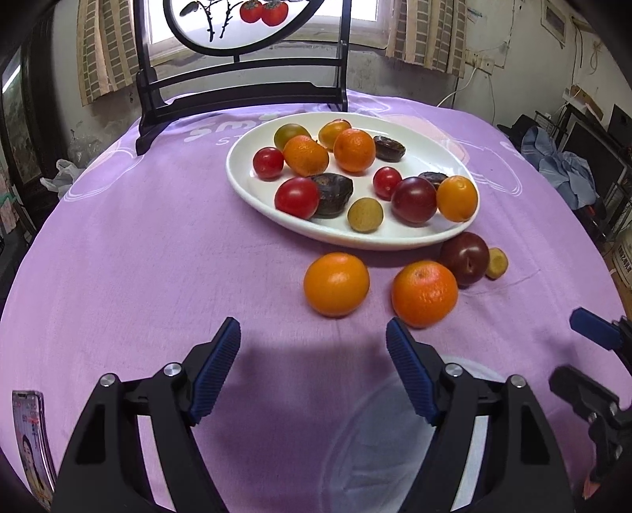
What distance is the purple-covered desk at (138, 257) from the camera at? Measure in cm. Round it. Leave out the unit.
17
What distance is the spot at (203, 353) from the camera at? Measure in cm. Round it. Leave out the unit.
8
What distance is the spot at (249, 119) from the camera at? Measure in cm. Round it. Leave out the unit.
34
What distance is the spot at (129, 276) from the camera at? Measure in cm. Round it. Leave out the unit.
16
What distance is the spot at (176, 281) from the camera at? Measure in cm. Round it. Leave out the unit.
16
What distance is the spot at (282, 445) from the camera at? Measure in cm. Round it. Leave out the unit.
10
